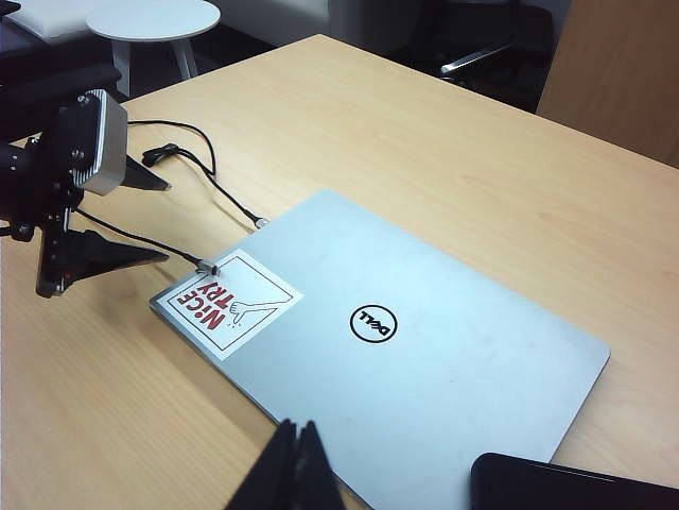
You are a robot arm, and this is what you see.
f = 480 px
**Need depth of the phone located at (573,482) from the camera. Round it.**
31 cm

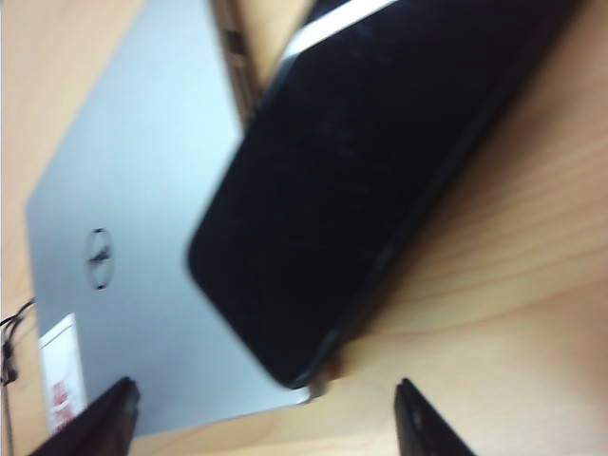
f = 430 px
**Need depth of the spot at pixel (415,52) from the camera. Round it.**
14 cm

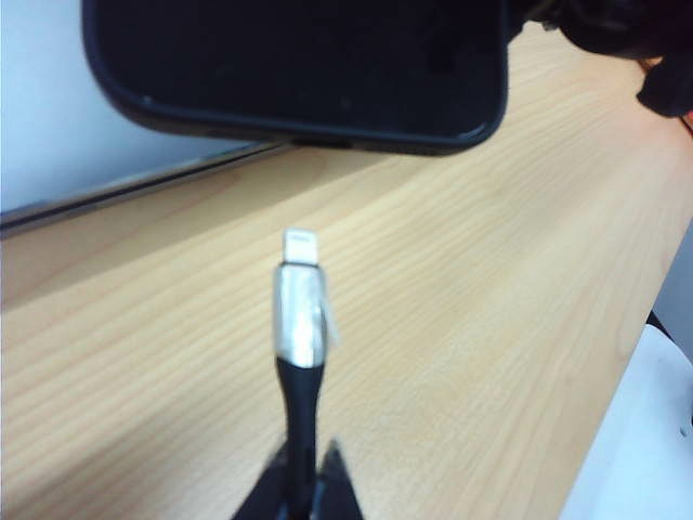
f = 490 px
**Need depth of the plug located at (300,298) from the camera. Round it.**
9 cm

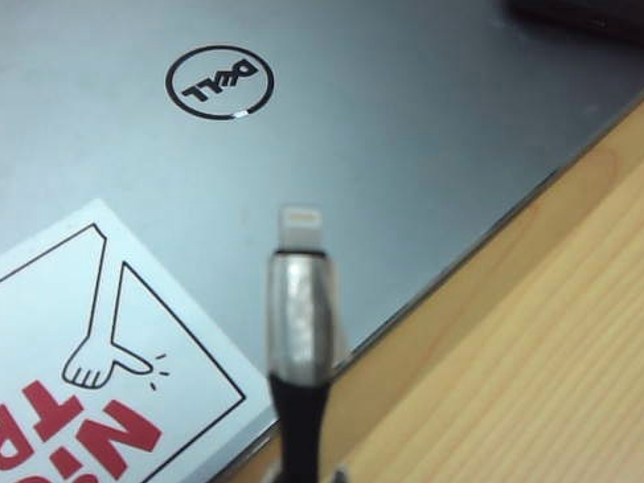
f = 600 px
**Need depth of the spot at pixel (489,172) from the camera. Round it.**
22 cm

